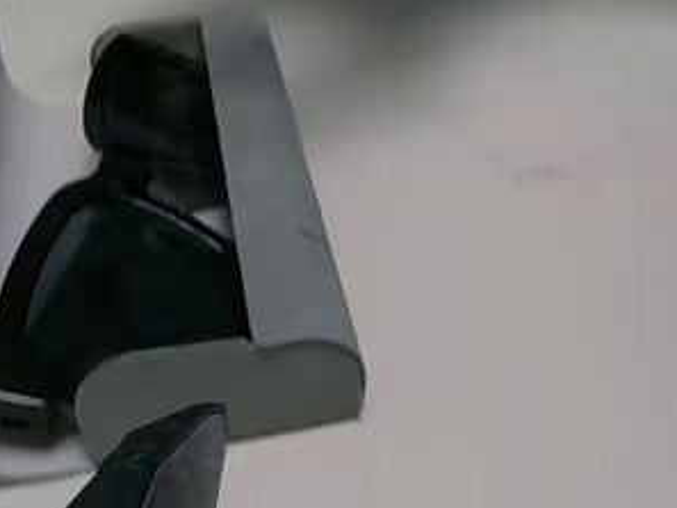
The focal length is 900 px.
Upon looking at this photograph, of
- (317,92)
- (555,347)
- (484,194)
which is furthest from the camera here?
(317,92)

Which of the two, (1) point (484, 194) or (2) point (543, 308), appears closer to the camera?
(2) point (543, 308)

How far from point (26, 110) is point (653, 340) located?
0.682ft

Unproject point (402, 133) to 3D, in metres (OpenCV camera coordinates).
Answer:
(0.019, -0.036, 0.272)

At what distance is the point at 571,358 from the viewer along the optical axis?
0.194 metres

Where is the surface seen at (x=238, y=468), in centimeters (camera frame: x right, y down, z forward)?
(-2.0, 4.3, 18.0)

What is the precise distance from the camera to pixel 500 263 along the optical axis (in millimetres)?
222

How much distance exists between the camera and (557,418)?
0.596ft

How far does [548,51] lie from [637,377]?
15.1 centimetres

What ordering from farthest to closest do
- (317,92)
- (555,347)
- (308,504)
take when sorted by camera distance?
(317,92)
(555,347)
(308,504)

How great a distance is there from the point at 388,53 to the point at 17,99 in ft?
0.402

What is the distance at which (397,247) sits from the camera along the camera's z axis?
0.230 metres

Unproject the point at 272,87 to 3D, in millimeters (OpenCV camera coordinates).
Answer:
(-18, -45, 250)

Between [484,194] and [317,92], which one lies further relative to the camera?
[317,92]

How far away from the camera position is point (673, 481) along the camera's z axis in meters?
0.167

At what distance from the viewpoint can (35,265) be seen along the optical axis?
7.81 inches

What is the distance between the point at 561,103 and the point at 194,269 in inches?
5.44

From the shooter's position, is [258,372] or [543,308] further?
[543,308]

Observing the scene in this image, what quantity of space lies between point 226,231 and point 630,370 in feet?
0.338

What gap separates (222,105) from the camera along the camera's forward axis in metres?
0.235

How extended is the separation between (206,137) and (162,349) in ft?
0.282

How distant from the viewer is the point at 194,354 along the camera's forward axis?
0.568ft

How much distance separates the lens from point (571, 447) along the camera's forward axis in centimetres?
17.6
